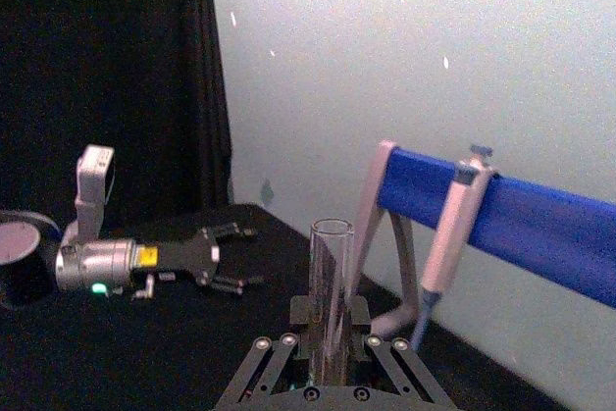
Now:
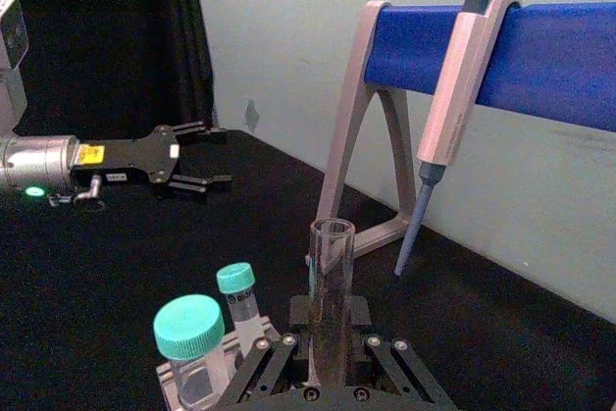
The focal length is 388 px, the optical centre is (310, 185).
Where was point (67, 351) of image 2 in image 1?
out of view
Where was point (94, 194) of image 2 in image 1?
[150, 294]
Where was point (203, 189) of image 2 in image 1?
[240, 291]
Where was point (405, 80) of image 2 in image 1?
[412, 213]
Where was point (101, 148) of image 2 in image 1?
[155, 250]
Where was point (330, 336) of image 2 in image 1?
moved
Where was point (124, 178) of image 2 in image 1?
[173, 277]
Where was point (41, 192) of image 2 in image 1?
[104, 289]
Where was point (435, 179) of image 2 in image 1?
[434, 302]
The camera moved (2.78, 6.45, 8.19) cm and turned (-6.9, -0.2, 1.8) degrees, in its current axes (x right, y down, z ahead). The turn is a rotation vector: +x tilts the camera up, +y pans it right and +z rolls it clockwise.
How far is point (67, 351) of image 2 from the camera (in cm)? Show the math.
Match in image 1: out of view, so can't triangulate
Depth ≈ 33.3 cm
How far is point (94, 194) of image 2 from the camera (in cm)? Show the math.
Match in image 1: (150, 294)
Lens distortion: small
With the camera's turn undone = (150, 294) rotated by (6.9, 0.2, -1.8) degrees = (158, 250)
Parallax in x = 158 − 94 = 64 px
Pixels from centre = 158 − 310 = -152 px
Depth = (focal length × move right − pixels from centre × move ahead) / parallax = (388 × 2.78 − (-152) × 8.19) / 64 = (1078.64 − (-1244.88)) / 64 = 2323.52 / 64 = 36.3 cm
